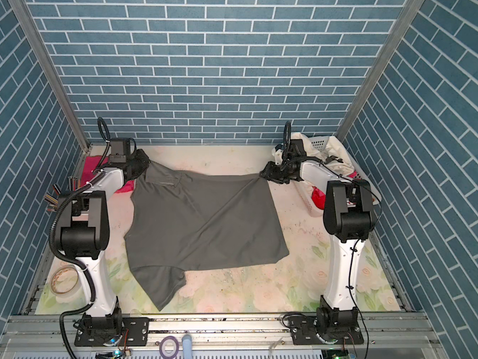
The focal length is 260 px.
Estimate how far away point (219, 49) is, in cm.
92.3
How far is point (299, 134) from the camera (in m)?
1.089
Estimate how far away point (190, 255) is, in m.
0.889
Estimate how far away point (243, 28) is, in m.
0.868
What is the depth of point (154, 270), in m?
0.847
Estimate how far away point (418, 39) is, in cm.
80.8
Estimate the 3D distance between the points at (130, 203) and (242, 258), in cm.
47.5
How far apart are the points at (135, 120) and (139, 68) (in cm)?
25.3
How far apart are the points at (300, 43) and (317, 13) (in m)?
0.098
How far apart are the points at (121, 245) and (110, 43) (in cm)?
70.3
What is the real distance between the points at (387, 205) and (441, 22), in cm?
57.7
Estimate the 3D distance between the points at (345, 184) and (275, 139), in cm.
63.6
